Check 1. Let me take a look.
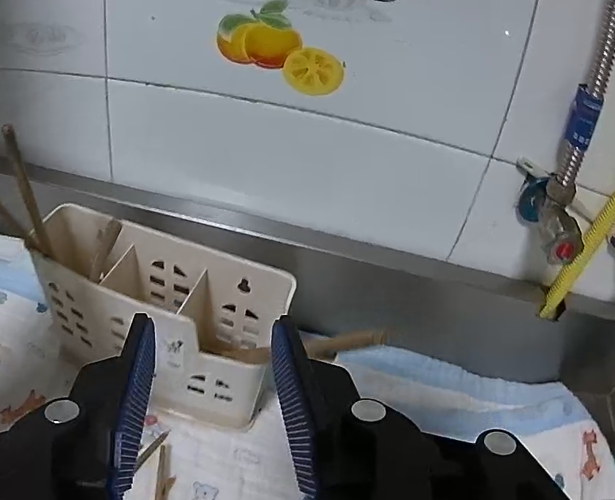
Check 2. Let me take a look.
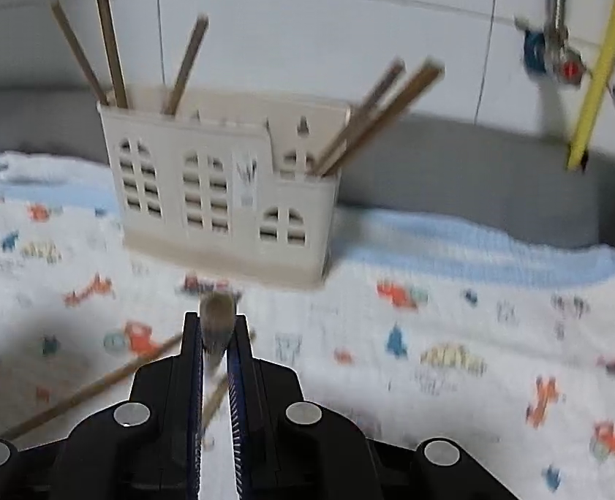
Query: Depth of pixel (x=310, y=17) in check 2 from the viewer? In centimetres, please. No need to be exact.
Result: 39
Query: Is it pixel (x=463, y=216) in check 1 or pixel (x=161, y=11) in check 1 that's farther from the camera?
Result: pixel (x=463, y=216) in check 1
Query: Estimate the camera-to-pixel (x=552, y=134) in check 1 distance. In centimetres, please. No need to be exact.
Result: 32
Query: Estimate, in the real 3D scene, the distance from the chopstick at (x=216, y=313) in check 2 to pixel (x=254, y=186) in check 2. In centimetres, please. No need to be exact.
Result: 21
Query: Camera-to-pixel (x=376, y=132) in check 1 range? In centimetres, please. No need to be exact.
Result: 34
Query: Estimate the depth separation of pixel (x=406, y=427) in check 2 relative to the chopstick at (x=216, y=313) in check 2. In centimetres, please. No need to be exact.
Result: 16
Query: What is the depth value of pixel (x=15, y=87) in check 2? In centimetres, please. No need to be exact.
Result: 44
